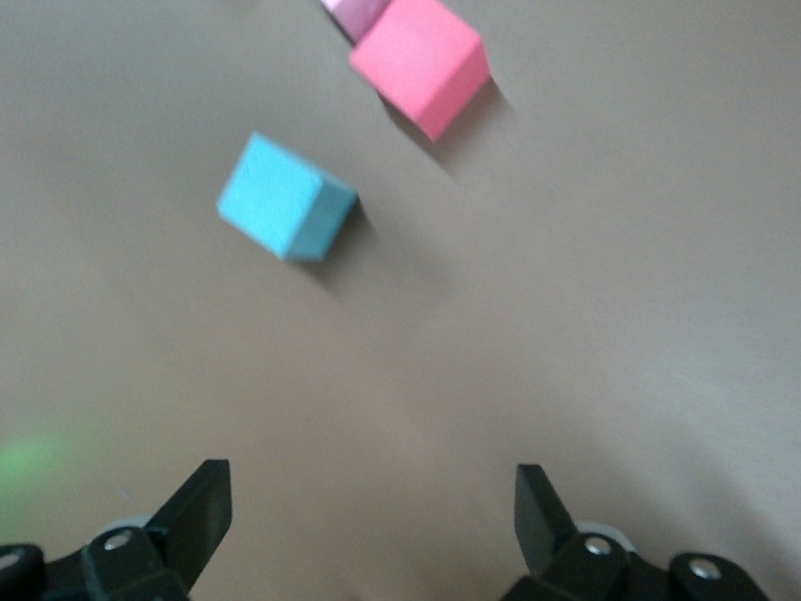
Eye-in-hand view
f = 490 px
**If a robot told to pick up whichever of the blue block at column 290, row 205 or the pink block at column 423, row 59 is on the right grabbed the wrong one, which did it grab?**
the blue block

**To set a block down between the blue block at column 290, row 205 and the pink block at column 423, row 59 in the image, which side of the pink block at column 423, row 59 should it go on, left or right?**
left

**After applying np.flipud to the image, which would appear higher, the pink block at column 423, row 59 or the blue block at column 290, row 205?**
the blue block

